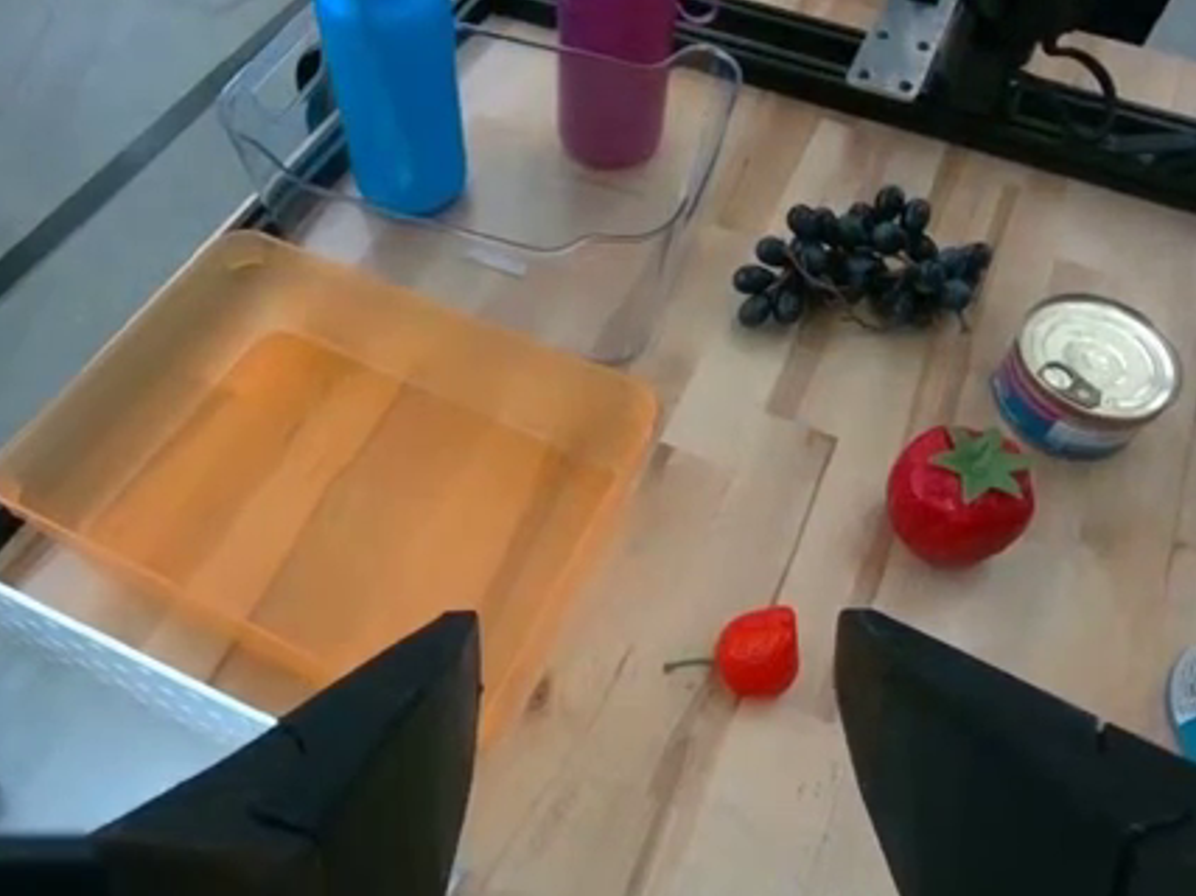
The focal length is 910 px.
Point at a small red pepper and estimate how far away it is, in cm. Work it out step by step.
Location: (757, 642)
Edge pixels: (731, 620), (731, 690)
Apparent size = 690 − 620 = 70 px
Physical size ≈ 3.1 cm
Depth = focal length × physical size / apparent size = 910 × 3.1 / 70 = 40.3 cm
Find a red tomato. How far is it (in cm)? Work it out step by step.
Location: (956, 485)
Edge pixels: (959, 429), (959, 567)
Apparent size = 567 − 429 = 138 px
Physical size ≈ 6.5 cm
Depth = focal length × physical size / apparent size = 910 × 6.5 / 138 = 42.9 cm
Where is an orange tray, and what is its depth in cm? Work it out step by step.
Location: (340, 463)
Edge pixels: (95, 361), (580, 580)
Apparent size = √((580 − 95)² + (580 − 361)²) = 532 px
Physical size ≈ 26.4 cm
Depth = focal length × physical size / apparent size = 910 × 26.4 / 532 = 45.2 cm
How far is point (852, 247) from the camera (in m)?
0.521
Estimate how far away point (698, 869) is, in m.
0.377
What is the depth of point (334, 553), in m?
0.452
